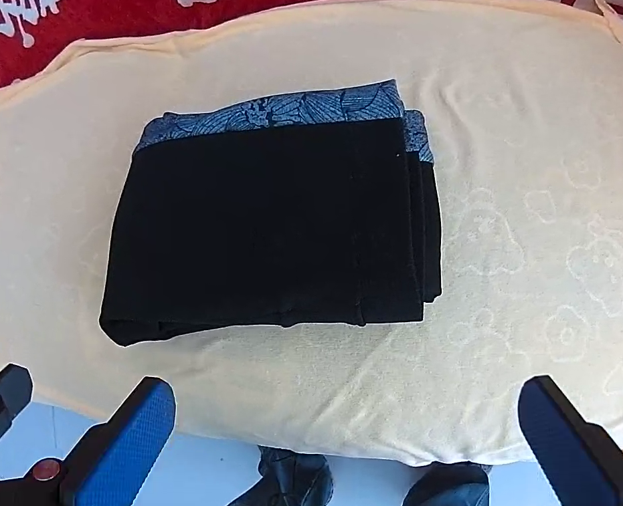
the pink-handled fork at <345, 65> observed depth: Pink-handled fork not found.
the surface at <156, 80> → the surface at <133, 37> length: 4.1 inches.
